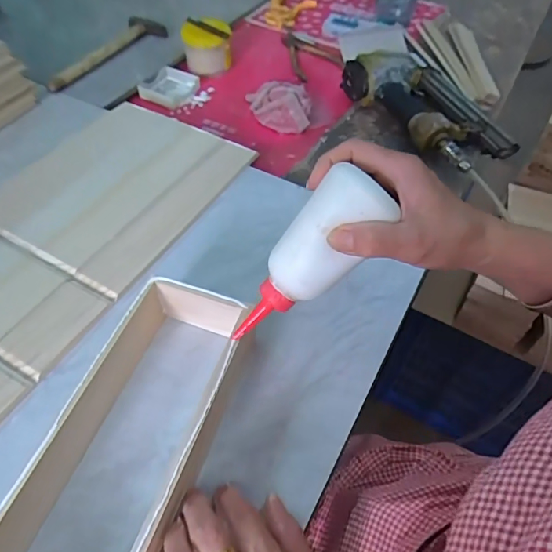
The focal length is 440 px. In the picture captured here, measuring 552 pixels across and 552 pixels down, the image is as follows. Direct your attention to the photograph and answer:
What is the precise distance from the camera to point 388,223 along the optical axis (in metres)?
0.30

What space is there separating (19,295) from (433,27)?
0.86 metres

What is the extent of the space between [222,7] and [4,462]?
0.96 metres

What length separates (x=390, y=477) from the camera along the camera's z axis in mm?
400

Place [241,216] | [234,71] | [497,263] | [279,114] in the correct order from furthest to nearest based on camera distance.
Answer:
1. [234,71]
2. [279,114]
3. [241,216]
4. [497,263]

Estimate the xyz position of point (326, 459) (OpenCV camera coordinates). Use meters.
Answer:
(0.041, 0.149, 0.357)

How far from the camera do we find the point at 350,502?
367 mm

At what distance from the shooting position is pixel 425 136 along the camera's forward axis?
22.66 inches

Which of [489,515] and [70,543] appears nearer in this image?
[489,515]

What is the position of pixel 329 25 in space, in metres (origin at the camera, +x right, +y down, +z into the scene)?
(0.101, -0.469, 0.821)

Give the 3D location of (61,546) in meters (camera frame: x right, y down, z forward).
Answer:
(-0.155, 0.195, 0.316)

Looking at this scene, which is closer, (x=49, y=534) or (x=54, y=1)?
(x=49, y=534)

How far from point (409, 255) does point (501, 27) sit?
2.824 ft

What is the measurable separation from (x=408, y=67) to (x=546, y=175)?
0.35 m

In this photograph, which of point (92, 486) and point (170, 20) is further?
point (170, 20)

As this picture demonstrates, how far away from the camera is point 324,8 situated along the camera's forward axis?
0.91 metres

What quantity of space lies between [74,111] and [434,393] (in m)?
0.86

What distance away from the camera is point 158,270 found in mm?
465

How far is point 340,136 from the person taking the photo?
0.64 m

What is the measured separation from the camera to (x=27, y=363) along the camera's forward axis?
15.39 inches

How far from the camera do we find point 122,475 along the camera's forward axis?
1.123 feet

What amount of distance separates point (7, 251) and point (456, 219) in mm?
444

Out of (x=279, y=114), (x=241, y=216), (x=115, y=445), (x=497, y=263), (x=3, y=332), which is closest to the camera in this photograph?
(x=497, y=263)
